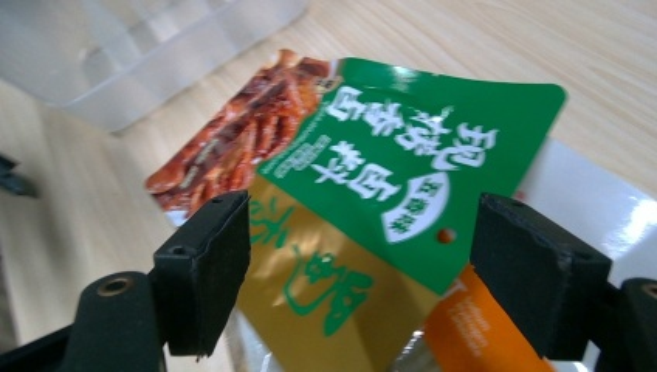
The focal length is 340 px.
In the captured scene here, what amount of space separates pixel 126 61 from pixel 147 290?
1.129 ft

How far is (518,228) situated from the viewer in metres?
0.078

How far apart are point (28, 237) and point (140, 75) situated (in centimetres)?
15.7

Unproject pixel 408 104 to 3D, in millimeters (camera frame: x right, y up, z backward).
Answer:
(44, 44, -184)

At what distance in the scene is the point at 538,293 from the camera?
72mm

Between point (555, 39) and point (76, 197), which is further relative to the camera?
point (76, 197)

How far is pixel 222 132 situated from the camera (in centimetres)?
25.1

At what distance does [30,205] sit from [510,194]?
35.2 centimetres

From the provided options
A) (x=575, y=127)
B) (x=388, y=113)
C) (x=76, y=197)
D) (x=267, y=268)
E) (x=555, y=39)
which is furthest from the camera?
(x=76, y=197)

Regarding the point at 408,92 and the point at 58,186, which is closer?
the point at 408,92

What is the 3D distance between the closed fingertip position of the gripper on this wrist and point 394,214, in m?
0.047

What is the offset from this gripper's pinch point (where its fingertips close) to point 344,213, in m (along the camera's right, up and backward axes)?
(-0.001, -0.007, -0.054)

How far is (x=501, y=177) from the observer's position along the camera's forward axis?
0.464ft

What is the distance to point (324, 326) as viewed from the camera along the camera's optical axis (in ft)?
0.444

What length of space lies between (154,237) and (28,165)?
6.33 inches

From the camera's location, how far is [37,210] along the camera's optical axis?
275mm

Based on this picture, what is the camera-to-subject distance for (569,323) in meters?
0.066

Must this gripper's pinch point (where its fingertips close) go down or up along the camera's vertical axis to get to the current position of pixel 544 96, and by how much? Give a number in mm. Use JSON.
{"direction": "up", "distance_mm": 45}

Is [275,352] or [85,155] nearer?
[275,352]

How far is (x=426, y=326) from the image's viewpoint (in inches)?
5.66

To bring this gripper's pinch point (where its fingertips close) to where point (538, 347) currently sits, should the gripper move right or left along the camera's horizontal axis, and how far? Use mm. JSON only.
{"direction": "right", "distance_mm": 36}

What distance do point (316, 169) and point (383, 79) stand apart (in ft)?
0.219

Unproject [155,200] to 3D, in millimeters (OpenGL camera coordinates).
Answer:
(-128, -11, -250)

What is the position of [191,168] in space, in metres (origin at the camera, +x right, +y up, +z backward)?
(-0.102, 0.013, -0.250)

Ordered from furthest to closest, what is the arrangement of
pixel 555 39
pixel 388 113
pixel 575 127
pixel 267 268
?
pixel 555 39, pixel 575 127, pixel 388 113, pixel 267 268

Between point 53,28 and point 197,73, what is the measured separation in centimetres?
15.2

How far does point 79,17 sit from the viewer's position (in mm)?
316
